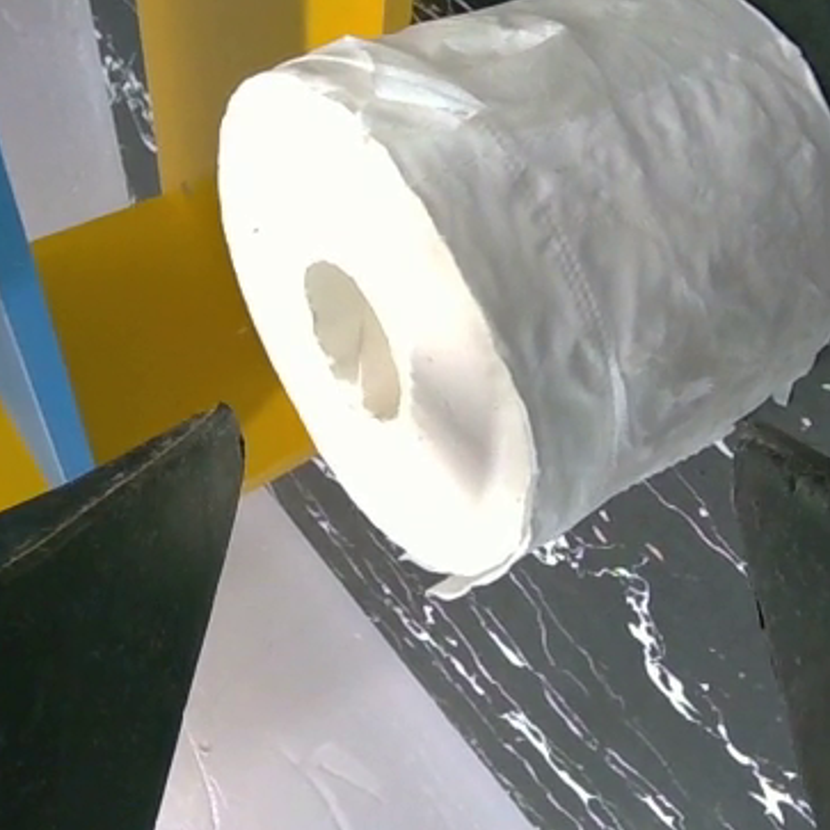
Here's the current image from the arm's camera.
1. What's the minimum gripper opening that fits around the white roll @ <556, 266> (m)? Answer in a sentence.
The physical width of the white roll @ <556, 266> comes out to 0.097 metres.
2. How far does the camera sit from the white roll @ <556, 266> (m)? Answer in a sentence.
The white roll @ <556, 266> sits 0.147 metres from the camera.
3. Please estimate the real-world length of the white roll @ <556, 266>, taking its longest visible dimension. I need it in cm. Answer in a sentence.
Physically, the white roll @ <556, 266> is about 14.1 centimetres in length.
